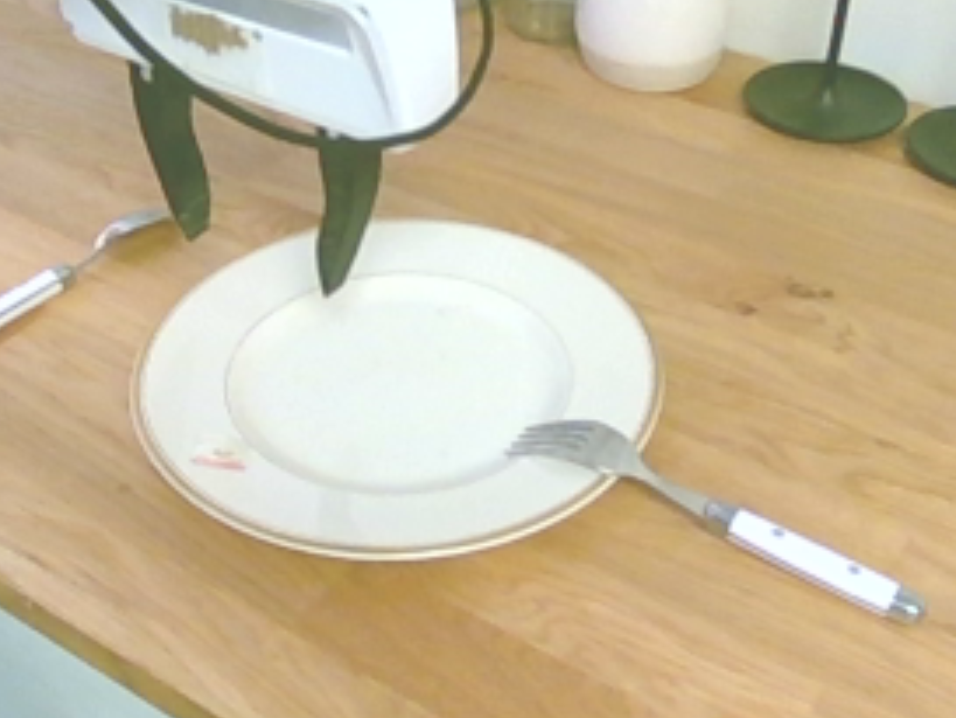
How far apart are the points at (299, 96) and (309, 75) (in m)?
0.013
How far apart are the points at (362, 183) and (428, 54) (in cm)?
8.6
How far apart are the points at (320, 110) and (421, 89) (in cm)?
4.9
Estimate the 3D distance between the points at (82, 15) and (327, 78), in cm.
14.3
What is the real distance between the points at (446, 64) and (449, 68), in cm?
0.3
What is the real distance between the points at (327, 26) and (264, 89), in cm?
5.0
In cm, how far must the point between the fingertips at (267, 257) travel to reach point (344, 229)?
6.7
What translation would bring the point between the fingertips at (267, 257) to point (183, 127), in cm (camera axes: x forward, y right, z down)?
-2.4, -3.6, -5.9
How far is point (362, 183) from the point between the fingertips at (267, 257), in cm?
8.3
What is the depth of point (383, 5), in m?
0.519
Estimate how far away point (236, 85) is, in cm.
59.2
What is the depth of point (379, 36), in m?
0.523
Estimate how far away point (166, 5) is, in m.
0.591
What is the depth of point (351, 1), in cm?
51.9
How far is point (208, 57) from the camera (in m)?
0.593
